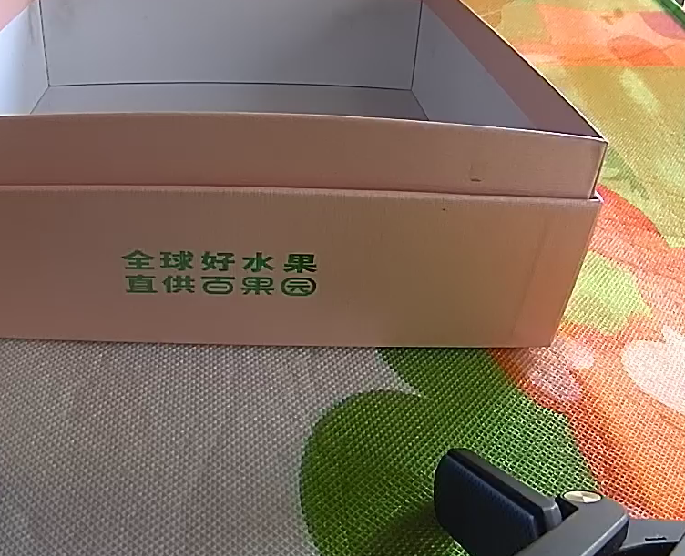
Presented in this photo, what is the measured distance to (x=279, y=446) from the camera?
0.531ft

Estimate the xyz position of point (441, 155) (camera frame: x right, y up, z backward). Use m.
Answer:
(0.024, 0.029, -0.159)

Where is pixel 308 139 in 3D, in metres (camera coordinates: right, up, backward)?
(-0.007, 0.031, -0.152)

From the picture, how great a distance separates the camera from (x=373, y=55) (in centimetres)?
33.5

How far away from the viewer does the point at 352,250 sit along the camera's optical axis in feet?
0.558

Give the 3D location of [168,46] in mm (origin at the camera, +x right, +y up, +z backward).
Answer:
(-82, 115, -314)

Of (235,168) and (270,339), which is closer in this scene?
(235,168)

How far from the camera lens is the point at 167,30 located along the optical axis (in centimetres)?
30.9

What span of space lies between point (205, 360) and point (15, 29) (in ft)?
0.601

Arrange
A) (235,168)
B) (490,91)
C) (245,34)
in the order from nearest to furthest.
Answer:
(235,168), (490,91), (245,34)

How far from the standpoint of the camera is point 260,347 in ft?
0.613

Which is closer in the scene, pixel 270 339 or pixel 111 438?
pixel 111 438

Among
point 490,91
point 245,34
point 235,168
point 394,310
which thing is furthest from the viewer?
point 245,34

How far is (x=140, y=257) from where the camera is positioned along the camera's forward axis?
163mm

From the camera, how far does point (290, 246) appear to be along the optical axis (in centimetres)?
16.7

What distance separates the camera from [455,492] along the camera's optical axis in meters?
0.131

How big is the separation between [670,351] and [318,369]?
0.402 feet

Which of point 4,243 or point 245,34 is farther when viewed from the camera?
point 245,34

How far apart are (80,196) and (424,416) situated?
0.337 ft

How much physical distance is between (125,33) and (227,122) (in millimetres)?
197

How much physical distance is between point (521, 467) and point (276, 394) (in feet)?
0.219

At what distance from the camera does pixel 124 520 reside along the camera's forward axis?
0.454ft

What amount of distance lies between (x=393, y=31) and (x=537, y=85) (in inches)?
5.77
